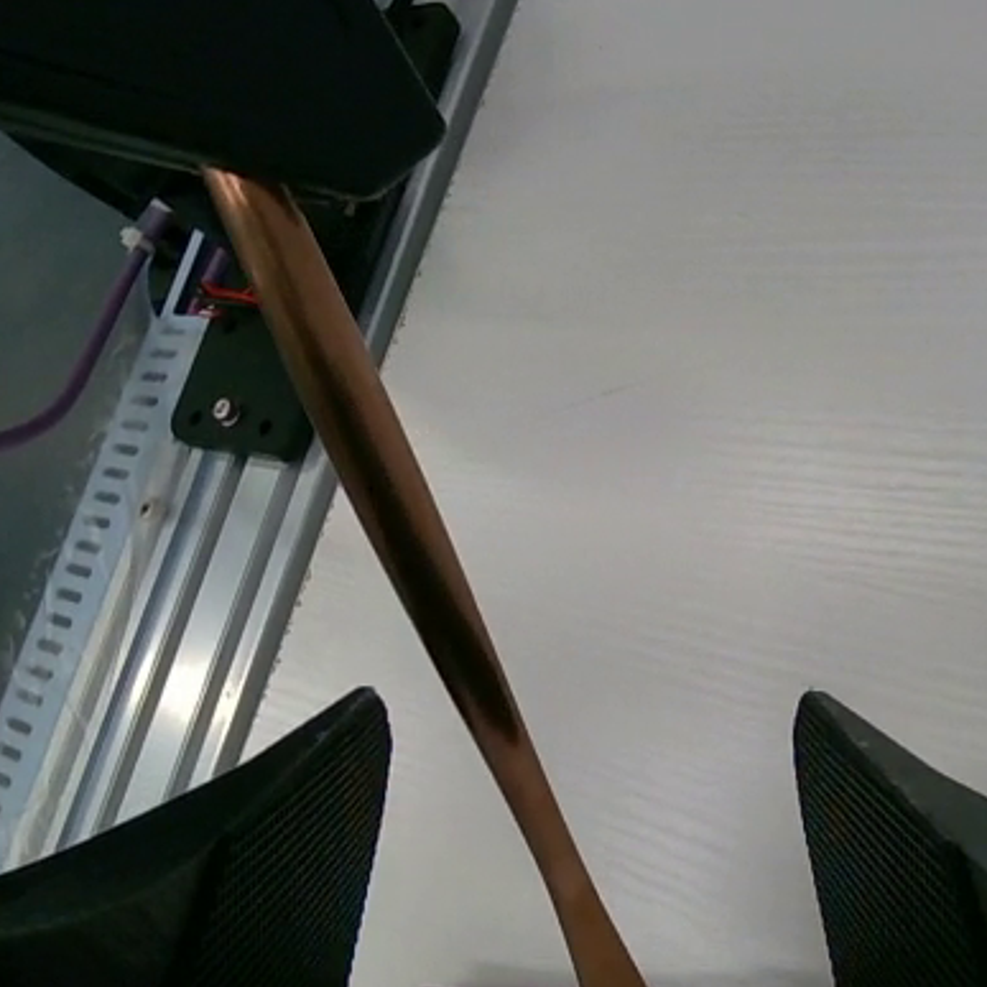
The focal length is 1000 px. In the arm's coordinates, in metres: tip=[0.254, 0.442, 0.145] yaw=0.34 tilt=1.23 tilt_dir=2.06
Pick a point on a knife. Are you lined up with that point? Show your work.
Knife: pixel (422, 575)
Spot straight below the gripper: (584, 718)
Gap right in the image ~ -0.006 m
Gap up in the image ~ 0.012 m
Image right, in the arm's axes = (cos(yaw), sin(yaw)) = (cos(0.34), sin(0.34)) = (0.943, 0.333)
Image up, in the arm's axes = (-sin(yaw), cos(yaw)) = (-0.333, 0.943)
Move = gap right * image right + gap up * image up = -0.006 * (0.943, 0.333) + 0.012 * (-0.333, 0.943) = (-0.010, 0.009) m
New position = tip + move = (0.254, 0.442) + (-0.010, 0.009) = (0.244, 0.451) m
Length of the move = sqrt((-0.010)**2 + 0.009**2) = 0.013 m
Lined up (within 0.02 m)? 0.013 < 0.02, so yes
